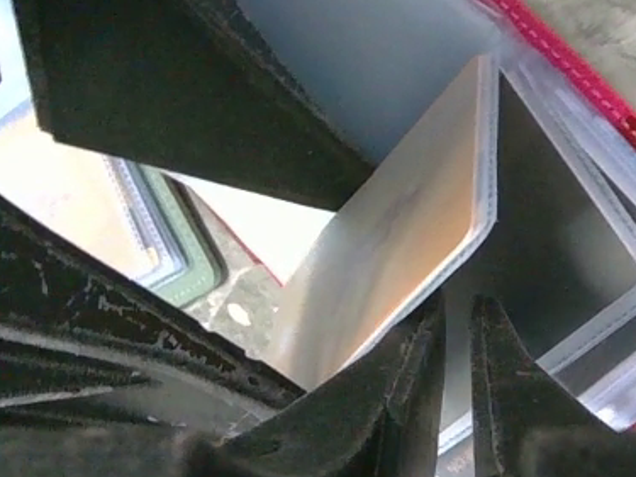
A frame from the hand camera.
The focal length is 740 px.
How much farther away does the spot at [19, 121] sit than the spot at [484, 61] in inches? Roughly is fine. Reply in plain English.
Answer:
4 in farther.
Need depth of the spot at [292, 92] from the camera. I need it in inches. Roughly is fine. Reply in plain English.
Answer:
6 in, roughly.
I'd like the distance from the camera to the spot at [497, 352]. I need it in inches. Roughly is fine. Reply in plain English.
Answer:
The camera is 4 in from the spot at [497, 352].
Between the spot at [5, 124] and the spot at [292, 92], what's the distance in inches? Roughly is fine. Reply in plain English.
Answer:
Around 5 in.
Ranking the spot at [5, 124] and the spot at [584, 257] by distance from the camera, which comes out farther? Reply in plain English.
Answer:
I'd go with the spot at [5, 124].
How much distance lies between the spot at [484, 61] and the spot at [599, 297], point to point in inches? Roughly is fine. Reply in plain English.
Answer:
Close to 2 in.
